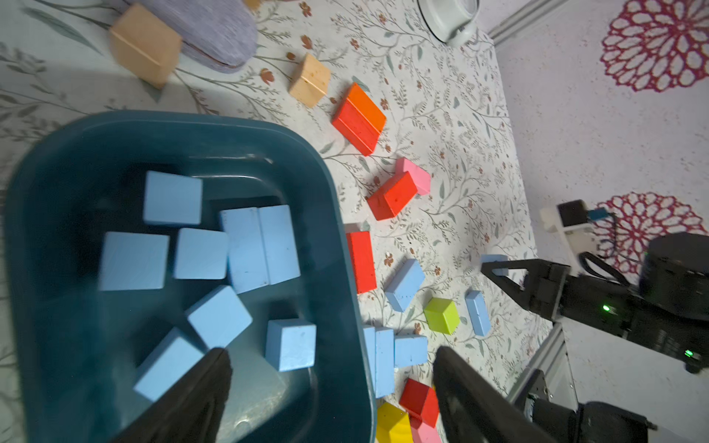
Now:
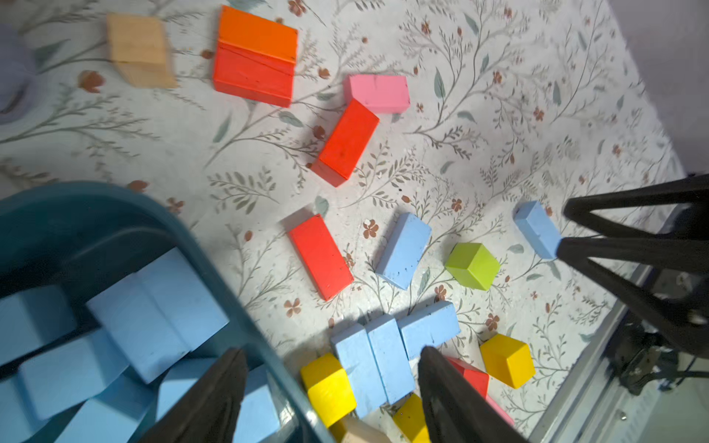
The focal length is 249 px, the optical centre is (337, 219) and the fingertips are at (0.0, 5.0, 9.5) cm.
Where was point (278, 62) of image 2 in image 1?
[372, 128]
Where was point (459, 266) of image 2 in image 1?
[436, 310]
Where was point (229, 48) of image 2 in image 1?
[351, 106]
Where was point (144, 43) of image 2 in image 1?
[320, 78]
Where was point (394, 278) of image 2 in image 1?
[399, 300]
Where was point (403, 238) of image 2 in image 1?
[409, 275]
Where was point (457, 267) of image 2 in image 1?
[434, 311]
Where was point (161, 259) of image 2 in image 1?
[277, 207]
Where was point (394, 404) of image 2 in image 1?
[380, 398]
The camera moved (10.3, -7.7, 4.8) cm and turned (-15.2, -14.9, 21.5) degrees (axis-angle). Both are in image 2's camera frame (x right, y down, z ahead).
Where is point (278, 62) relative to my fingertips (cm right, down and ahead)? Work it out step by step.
In image 1: (372, 128)
Lens distortion: small
With the camera's turn undone = (372, 128) rotated by (15.2, 14.9, -21.5) degrees = (393, 13)
Disparity in x = 393 - 278 = 115 px
Pixels from centre = 393 - 337 = 56 px
Depth = (focal length · move right - pixels from centre · move ahead) / disparity = (249 · 10.3 - 56 · 4.8) / 115 = (2564.7 - 268.8) / 115 = 2295.9 / 115 = 20.0 cm
Right of the camera ≈ -4.7 cm
Down from the camera ≈ -11.9 cm
Offset = (right, down, depth) - fingertips = (-4.7, -11.9, 20.0) - (0.0, 5.0, 9.5) = (-4.7, -16.9, 10.5) cm
Between the fingers? no
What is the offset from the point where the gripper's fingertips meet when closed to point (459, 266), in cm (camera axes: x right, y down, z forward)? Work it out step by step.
In image 1: (436, 310)
Lens distortion: small
With the camera's turn undone = (436, 310) rotated by (15.2, 14.9, -21.5) degrees = (533, 190)
Disparity in y = 190 - 266 = -76 px
Pixels from centre = 190 - 219 = -29 px
Depth = (focal length · move down - pixels from centre · move ahead) / disparity = (249 · (-7.7) - (-29) · 4.8) / (-76) = (-1917.3 - (-139.2)) / (-76) = -1778.1 / (-76) = 23.4 cm
Right of the camera ≈ 11.5 cm
Down from the camera ≈ 4.2 cm
Offset = (right, down, depth) - fingertips = (11.5, 4.2, 23.4) - (0.0, 5.0, 9.5) = (11.5, -0.8, 13.9) cm
Between the fingers? no
